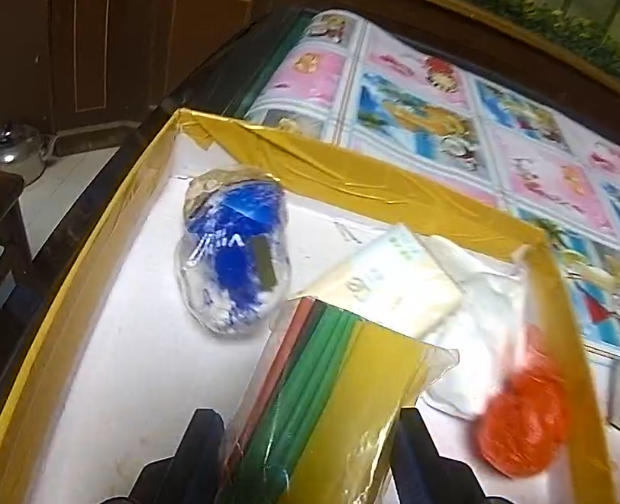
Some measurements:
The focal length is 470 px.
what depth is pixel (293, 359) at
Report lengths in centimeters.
It's about 12.6 centimeters away.
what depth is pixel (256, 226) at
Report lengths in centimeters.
It's about 19.9 centimeters away.
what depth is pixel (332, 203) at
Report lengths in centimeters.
It's about 26.2 centimeters away.
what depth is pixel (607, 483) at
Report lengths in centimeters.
It's about 15.5 centimeters away.
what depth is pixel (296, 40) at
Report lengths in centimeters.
It's about 46.5 centimeters away.
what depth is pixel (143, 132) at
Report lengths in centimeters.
It's about 31.7 centimeters away.
